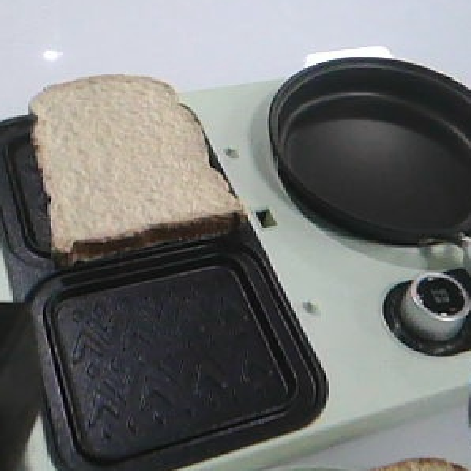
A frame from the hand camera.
Operator: Placing a thin print of this photo face up on a lightbox and looking down, which side would the slice at x=131, y=182 appear on: left or right?
Robot: Left
Operator: If the two vertical halves of the frame changed places, would the slice at x=131, y=182 be found to the left of the centre line?
Robot: No
